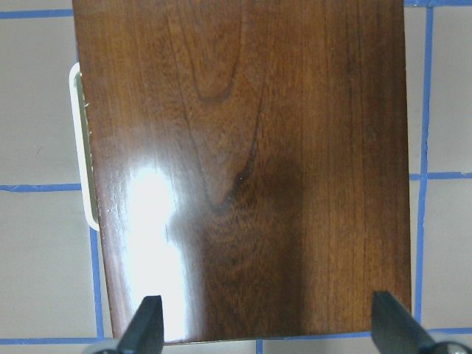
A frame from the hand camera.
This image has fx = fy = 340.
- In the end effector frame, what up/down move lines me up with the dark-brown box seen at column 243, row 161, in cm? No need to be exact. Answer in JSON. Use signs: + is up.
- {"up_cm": 6}
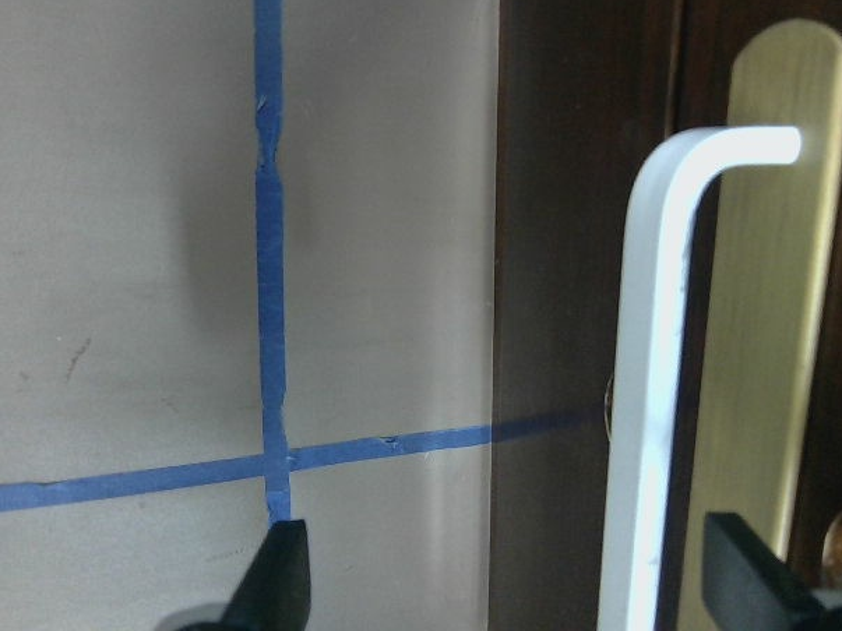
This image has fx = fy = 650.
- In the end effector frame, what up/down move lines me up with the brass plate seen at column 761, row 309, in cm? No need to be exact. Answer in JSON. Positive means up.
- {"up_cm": 6}
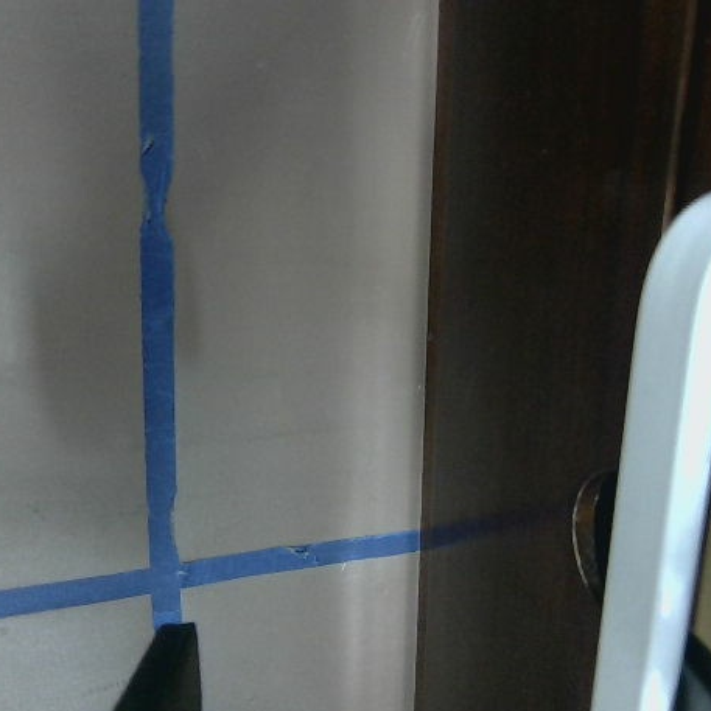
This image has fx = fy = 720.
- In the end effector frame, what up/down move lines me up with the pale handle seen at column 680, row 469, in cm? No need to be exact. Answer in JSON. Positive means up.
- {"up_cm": 5}
